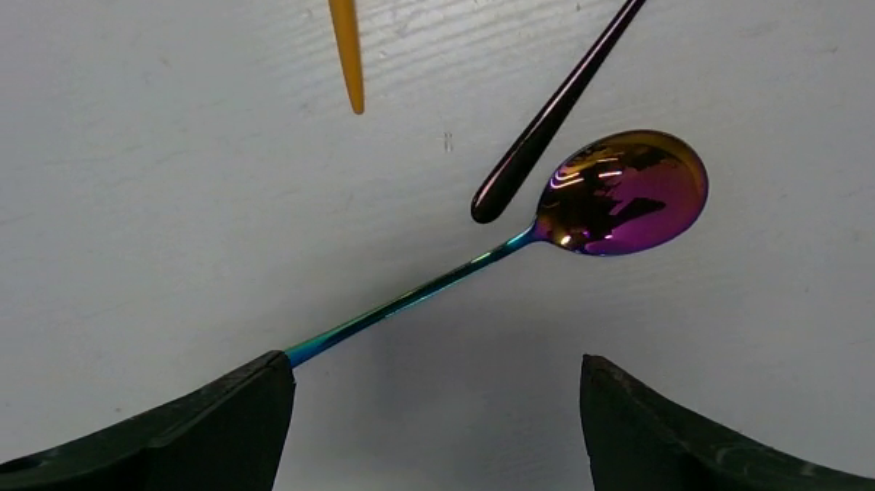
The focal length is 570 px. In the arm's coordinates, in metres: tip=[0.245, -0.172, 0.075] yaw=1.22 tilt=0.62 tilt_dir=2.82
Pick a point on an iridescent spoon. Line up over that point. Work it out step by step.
Iridescent spoon: at (631, 191)
Going straight down, the gripper lands at: (444, 299)
Gap right in the picture ≈ 0.059 m
Gap up in the picture ≈ 0.042 m
Picture right, in the arm's axes = (cos(yaw), sin(yaw)) = (cos(1.22), sin(1.22)) = (0.344, 0.939)
Picture up, in the arm's axes = (-sin(yaw), cos(yaw)) = (-0.939, 0.344)
Move = gap right · picture right + gap up · picture up = 0.059 · (0.344, 0.939) + 0.042 · (-0.939, 0.344) = (-0.019, 0.070) m
New position = tip + move = (0.245, -0.172) + (-0.019, 0.070) = (0.226, -0.102) m
Length of the move = √((-0.019)² + 0.070²) = 0.073 m
Already lined up (within 0.02 m)? 0.073 ≥ 0.02, so no
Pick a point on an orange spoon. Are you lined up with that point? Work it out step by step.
Orange spoon: at (346, 48)
Going straight down, the gripper lands at: (444, 299)
Gap right in the picture ≈ -0.032 m
Gap up in the picture ≈ 0.086 m
Picture right, in the arm's axes = (cos(yaw), sin(yaw)) = (cos(1.22), sin(1.22)) = (0.344, 0.939)
Picture up, in the arm's axes = (-sin(yaw), cos(yaw)) = (-0.939, 0.344)
Move = gap right · picture right + gap up · picture up = -0.032 · (0.344, 0.939) + 0.086 · (-0.939, 0.344) = (-0.092, 0.000) m
New position = tip + move = (0.245, -0.172) + (-0.092, 0.000) = (0.153, -0.172) m
Length of the move = √((-0.092)² + 0.000²) = 0.092 m
Lined up (within 0.02 m)? 0.092 ≥ 0.02, so no
